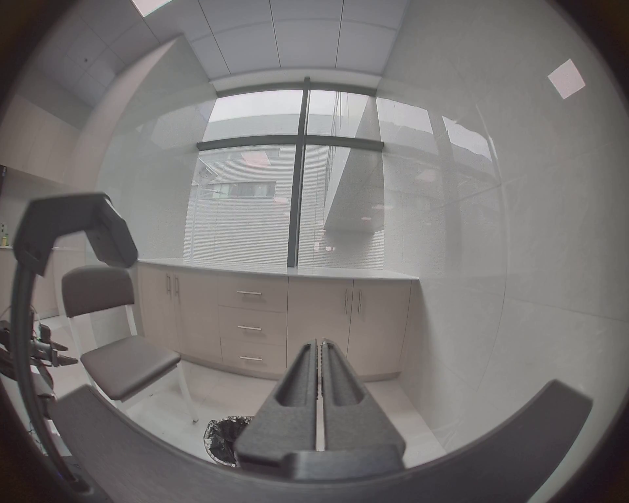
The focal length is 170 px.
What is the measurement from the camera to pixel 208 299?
95.0 cm

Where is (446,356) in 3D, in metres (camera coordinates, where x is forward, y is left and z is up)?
(0.600, -0.630, -0.504)

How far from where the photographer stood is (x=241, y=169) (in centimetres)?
151.0

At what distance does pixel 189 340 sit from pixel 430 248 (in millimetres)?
1677

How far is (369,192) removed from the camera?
57.44 inches

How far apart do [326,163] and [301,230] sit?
0.675 meters

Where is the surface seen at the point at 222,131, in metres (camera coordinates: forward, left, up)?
(1.507, 1.035, 1.338)

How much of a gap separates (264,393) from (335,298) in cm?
78.6

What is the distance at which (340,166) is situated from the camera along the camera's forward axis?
4.798 feet

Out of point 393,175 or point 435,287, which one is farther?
point 393,175

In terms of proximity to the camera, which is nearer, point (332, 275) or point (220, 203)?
point (332, 275)

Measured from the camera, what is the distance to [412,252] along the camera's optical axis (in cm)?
101.1

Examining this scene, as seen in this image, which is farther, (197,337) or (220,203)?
(220,203)

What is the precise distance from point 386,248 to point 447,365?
3.345 feet

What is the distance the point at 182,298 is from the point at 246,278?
1.704ft

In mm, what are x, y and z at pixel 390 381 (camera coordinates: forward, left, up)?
(996, -553, -959)

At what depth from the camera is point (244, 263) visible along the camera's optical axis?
1.449 m

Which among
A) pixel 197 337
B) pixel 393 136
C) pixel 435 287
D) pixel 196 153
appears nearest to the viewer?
pixel 435 287

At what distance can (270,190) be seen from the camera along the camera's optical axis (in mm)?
1510

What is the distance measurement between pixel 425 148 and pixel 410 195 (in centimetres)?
32.3

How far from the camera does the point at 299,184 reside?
1.453 meters

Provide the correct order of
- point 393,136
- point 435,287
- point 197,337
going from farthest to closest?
point 393,136 → point 197,337 → point 435,287

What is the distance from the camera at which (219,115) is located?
1517 millimetres
